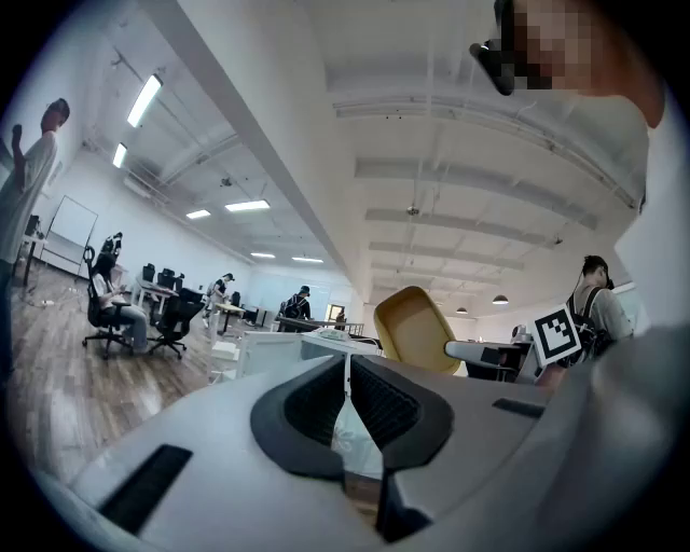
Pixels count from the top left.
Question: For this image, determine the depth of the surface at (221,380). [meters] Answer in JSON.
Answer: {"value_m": 0.588}

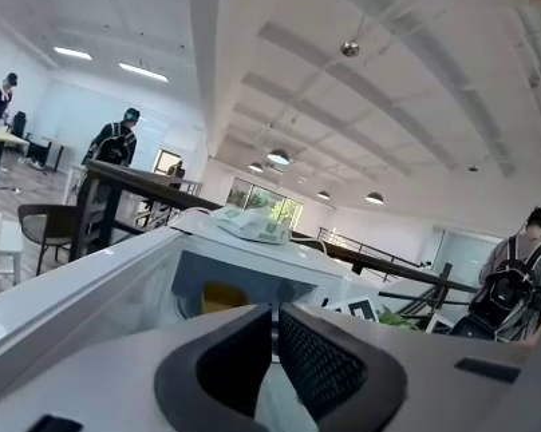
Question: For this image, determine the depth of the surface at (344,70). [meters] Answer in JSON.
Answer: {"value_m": 2.923}

